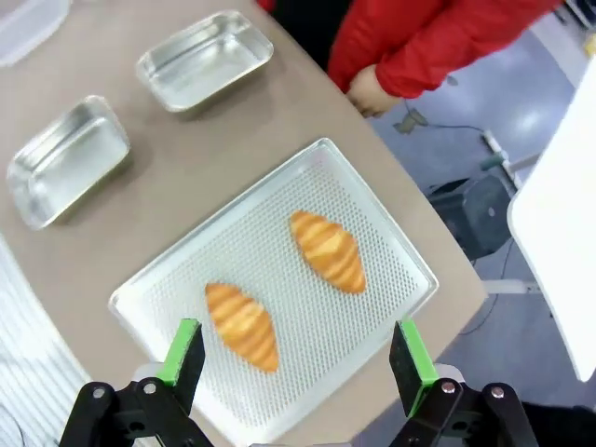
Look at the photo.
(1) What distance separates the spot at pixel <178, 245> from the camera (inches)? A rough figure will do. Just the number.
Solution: 17
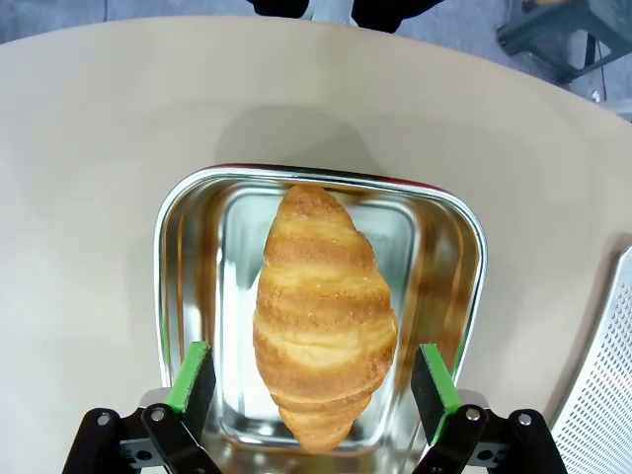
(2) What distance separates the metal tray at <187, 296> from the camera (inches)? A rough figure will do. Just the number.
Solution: 6
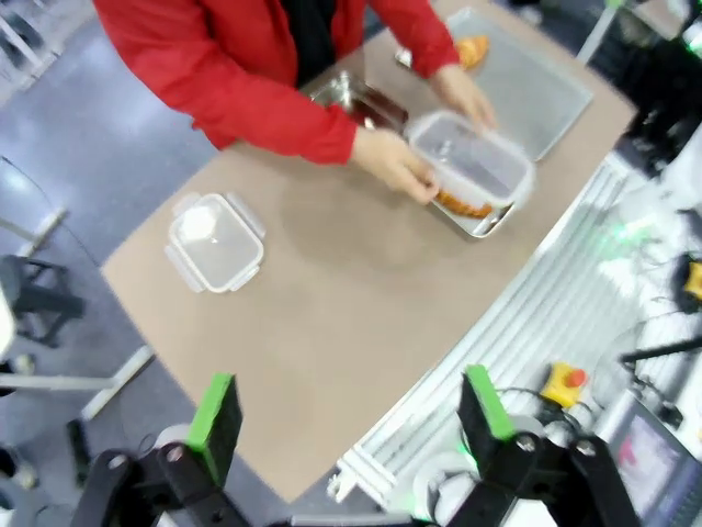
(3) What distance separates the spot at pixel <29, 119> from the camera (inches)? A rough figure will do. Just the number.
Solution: 77
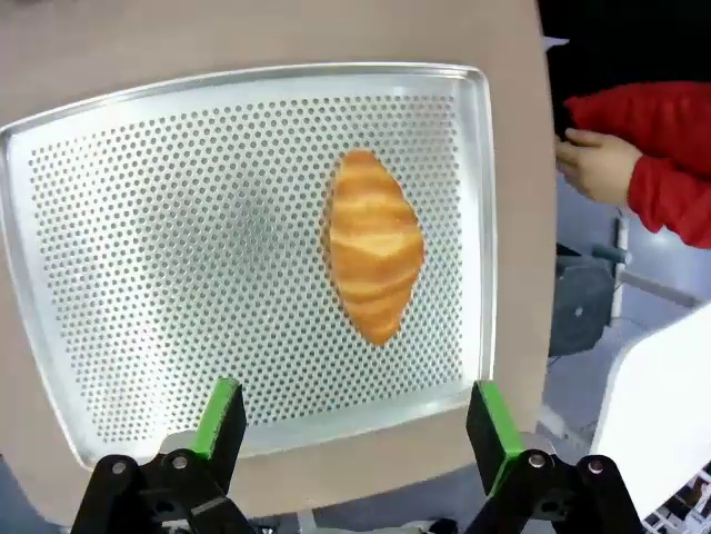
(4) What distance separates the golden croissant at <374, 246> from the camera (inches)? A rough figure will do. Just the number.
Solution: 11
